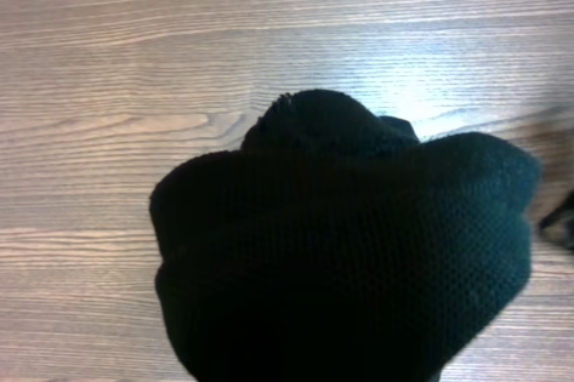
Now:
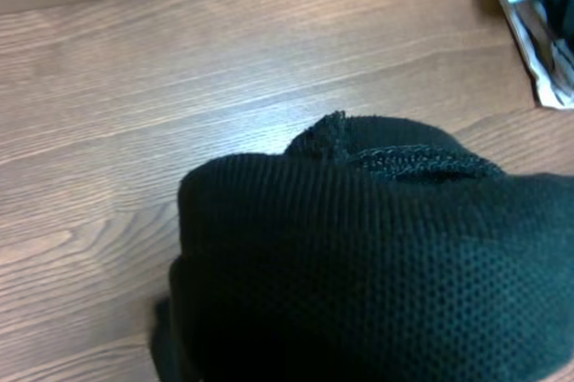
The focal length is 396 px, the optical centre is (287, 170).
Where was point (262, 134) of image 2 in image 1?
[422, 61]
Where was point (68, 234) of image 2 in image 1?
[205, 119]
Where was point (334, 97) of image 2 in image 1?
[519, 35]
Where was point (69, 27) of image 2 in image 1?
out of view
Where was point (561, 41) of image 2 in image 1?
out of view
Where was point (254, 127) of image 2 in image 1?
[414, 52]
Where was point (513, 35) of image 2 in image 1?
out of view
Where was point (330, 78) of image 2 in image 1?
[522, 11]
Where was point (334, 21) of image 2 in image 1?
out of view
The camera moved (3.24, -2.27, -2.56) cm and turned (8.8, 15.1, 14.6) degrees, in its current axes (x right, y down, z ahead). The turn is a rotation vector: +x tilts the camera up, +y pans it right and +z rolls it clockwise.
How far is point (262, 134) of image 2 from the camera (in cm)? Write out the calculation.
Same point in image 1: (422, 61)
Lens distortion: small
Corrected for the turn = (422, 61) rotated by (-8.8, -15.1, -14.6) degrees = (290, 112)
Disparity in x = 290 - 262 = 28 px
Pixels from centre = 290 - 287 = 3 px
Depth = (focal length × move right - pixels from centre × move ahead) / disparity = (396 × 3.24 - 3 × (-2.56)) / 28 = (1283.04 - (-7.68)) / 28 = 1290.72 / 28 = 46.1 cm
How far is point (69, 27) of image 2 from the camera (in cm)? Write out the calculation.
Same point in image 1: out of view, so can't triangulate
Estimated depth ≈ 44.9 cm
